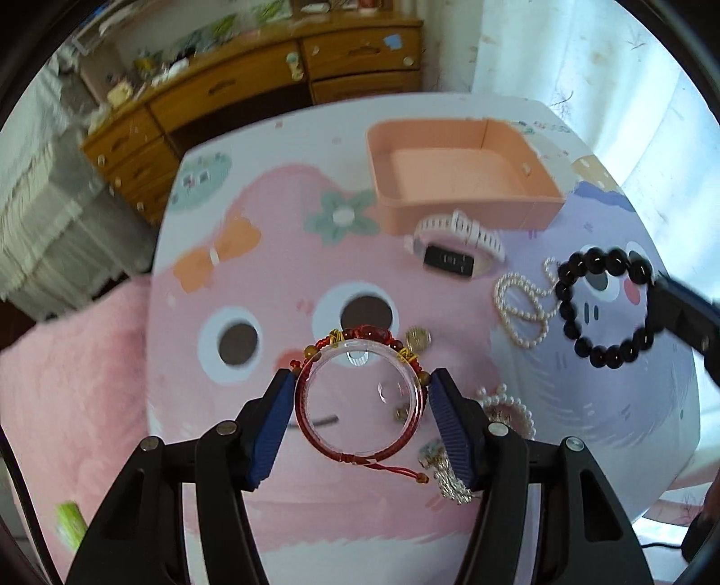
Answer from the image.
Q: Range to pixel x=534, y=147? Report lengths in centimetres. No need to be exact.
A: ~28 centimetres.
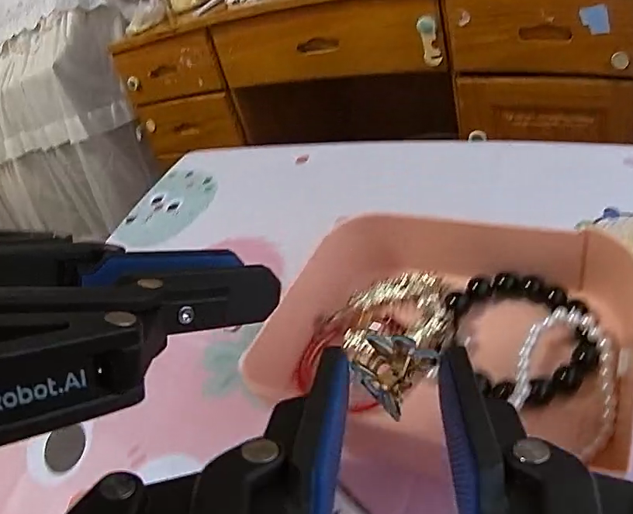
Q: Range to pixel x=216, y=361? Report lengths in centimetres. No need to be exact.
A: ~29 centimetres.
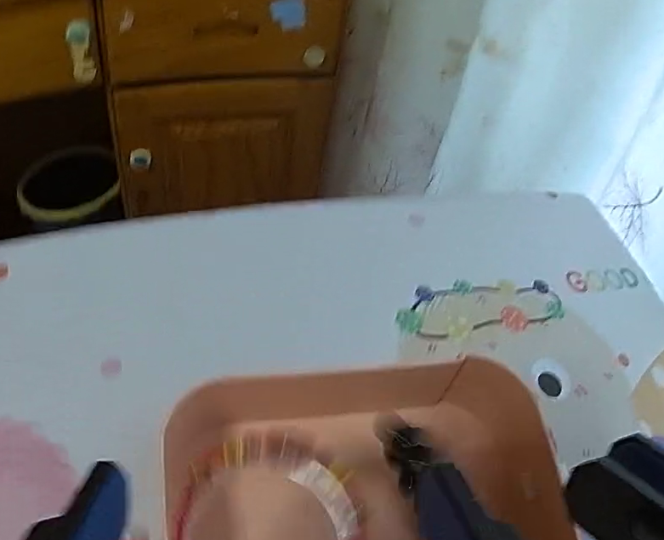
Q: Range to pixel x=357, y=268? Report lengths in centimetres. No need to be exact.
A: ~34 centimetres.
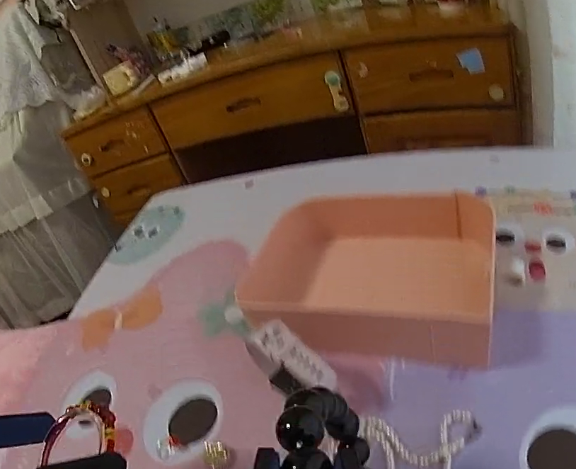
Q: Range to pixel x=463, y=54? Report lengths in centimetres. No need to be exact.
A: ~76 centimetres.
